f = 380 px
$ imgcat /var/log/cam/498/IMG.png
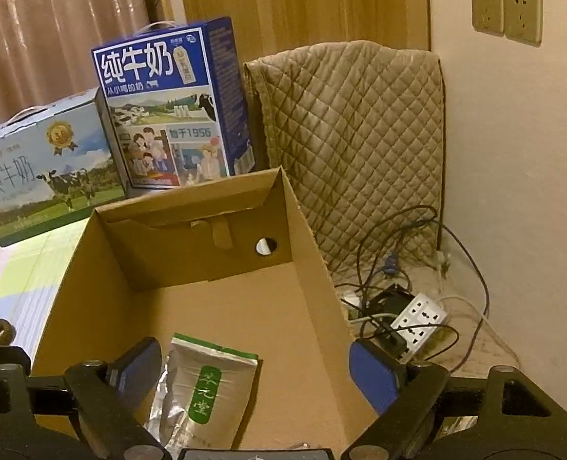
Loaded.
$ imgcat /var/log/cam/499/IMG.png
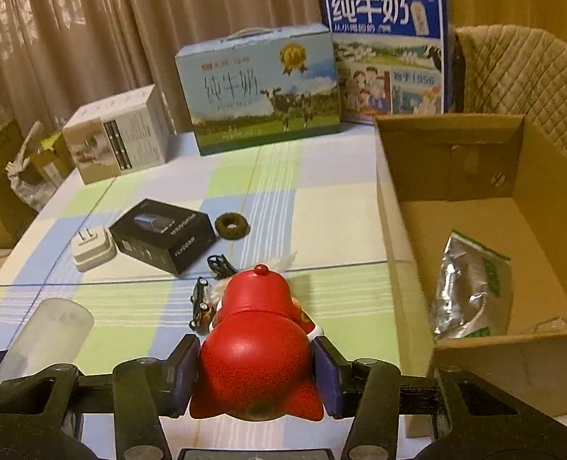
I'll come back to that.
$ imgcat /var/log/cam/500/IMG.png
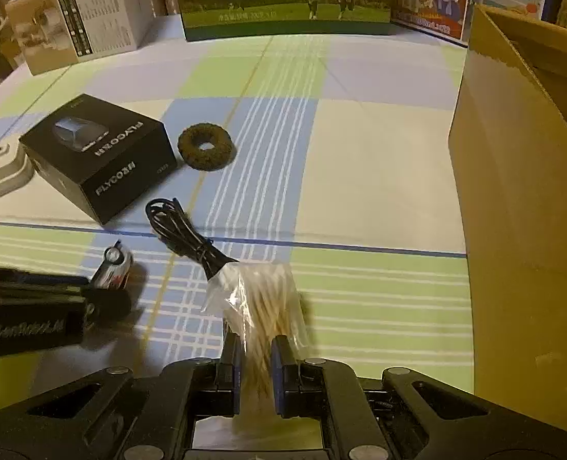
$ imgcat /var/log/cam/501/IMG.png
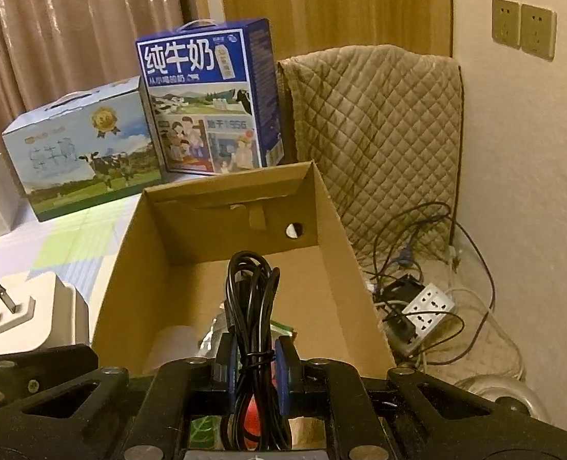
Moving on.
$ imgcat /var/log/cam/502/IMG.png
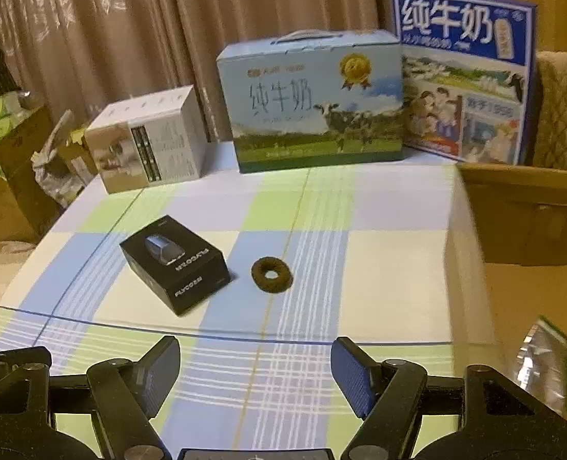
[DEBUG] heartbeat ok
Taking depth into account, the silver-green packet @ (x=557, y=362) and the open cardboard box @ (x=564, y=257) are 7 inches apart.
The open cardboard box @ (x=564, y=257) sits 15 inches from the camera.
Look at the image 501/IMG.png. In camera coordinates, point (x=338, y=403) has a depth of 3 inches.
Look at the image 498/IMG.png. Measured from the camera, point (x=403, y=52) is 27 inches away.
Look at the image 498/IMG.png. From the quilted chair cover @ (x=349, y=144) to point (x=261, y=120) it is 7 inches.
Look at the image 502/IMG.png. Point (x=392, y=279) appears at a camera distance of 16 inches.
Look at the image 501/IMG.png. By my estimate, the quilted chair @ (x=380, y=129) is 30 inches from the camera.
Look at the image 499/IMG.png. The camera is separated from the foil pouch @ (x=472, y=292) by 13 inches.
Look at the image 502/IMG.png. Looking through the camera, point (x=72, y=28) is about 52 inches away.
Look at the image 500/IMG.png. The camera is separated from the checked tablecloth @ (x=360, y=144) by 12 inches.
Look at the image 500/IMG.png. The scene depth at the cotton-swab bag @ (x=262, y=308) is 6 inches.
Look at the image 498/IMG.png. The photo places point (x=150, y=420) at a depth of 11 inches.
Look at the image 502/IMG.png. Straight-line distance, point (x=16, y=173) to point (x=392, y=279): 47 inches.
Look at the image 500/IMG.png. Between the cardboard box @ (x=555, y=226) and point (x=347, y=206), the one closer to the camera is the cardboard box @ (x=555, y=226).
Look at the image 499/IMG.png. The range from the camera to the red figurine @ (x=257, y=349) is 5 inches.
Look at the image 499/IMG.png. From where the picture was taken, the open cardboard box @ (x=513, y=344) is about 7 inches away.
